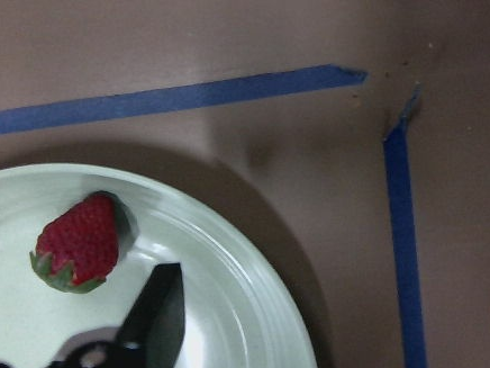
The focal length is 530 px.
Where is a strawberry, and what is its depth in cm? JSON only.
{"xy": [74, 257], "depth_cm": 19.7}
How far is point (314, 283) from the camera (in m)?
0.230
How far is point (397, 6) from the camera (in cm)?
21.4
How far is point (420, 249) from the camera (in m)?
0.228
